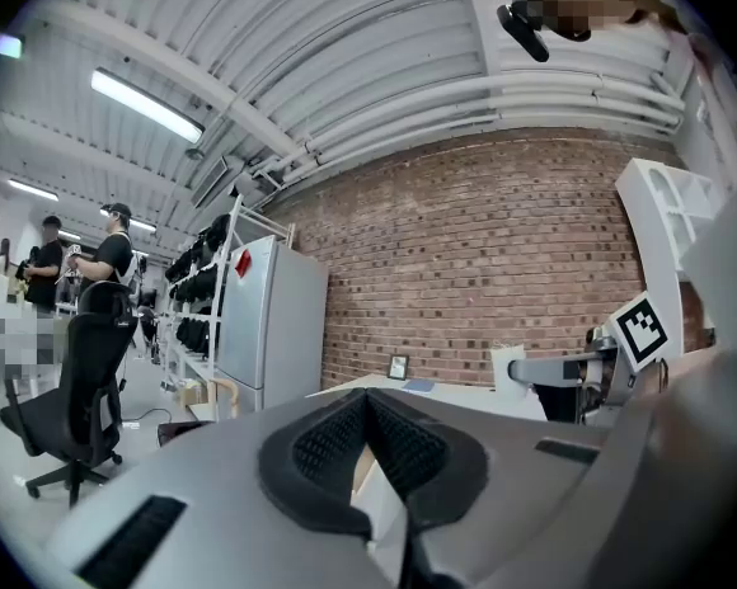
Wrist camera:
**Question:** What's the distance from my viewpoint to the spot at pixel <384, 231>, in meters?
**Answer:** Around 1.366 meters

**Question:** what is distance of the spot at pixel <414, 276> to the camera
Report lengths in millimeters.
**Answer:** Around 1205 millimeters

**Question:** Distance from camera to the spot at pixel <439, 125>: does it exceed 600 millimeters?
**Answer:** Yes

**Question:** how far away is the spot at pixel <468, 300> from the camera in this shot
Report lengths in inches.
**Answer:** Around 40.7 inches

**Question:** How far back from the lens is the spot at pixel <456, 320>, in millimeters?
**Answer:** Around 1044 millimeters

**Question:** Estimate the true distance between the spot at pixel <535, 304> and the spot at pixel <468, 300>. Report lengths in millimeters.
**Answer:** Around 381 millimeters

